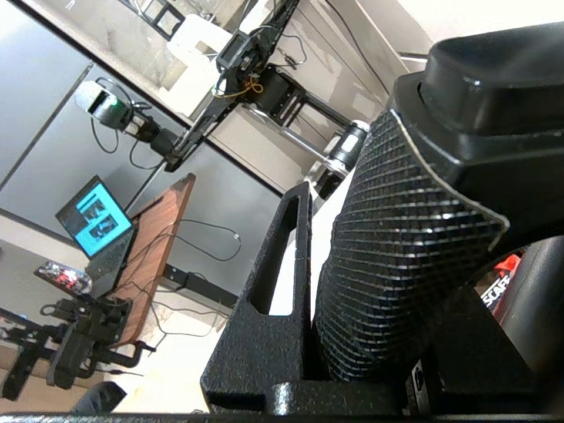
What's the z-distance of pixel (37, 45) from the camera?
1209 mm
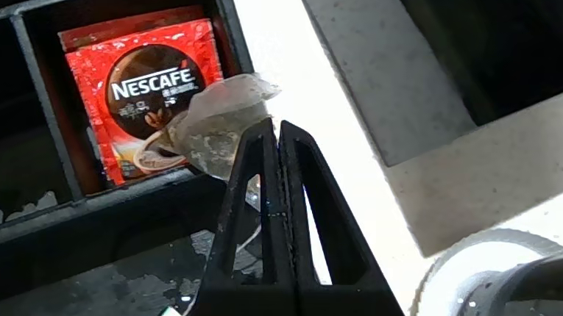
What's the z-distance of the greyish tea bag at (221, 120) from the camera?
157 mm
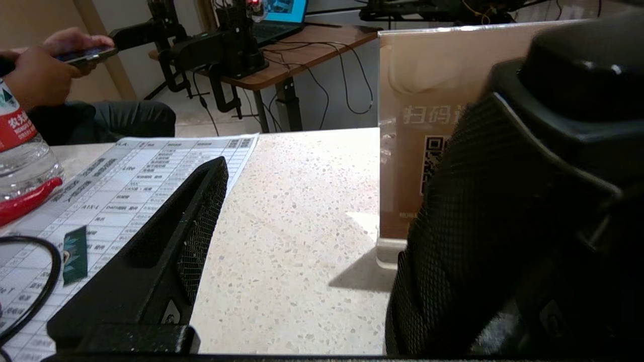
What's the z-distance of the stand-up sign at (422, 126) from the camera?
210 mm
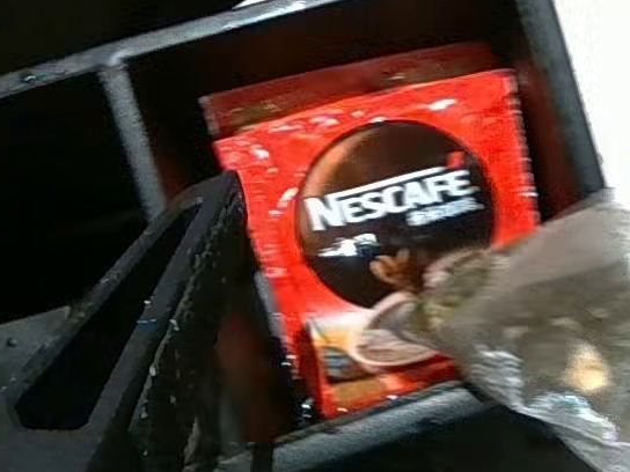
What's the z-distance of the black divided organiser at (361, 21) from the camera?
148 mm
